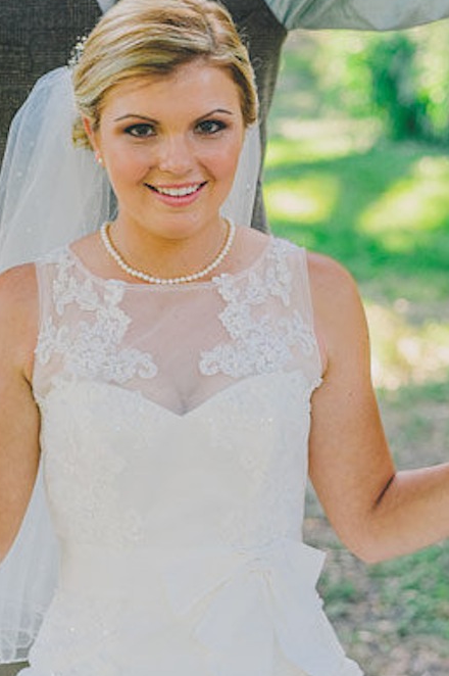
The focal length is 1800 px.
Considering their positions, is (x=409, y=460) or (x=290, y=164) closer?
(x=409, y=460)

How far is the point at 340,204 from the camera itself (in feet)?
32.4

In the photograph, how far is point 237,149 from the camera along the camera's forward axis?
2.39m

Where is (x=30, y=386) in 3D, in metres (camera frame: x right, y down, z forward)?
(-0.26, 0.07, 2.45)

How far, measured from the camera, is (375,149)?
12.0 m

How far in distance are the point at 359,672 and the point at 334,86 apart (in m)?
11.8

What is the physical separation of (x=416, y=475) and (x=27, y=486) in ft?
1.74

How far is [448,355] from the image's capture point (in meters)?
7.24

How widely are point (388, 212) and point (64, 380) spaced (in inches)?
291

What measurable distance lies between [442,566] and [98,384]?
3.03 meters

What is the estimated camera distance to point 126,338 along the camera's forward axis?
242 cm

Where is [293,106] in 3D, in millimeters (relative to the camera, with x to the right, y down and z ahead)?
(586, -1956, 15220)

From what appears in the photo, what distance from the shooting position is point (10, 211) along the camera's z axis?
289cm

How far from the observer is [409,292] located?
819 centimetres

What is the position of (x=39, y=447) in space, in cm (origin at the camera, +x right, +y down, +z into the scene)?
(-25, 15, 246)

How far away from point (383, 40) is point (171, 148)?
10.4 m

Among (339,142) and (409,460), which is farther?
(339,142)

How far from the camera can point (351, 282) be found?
2518 mm

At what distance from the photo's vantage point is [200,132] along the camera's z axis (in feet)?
7.72

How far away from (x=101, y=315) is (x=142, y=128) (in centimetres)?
26
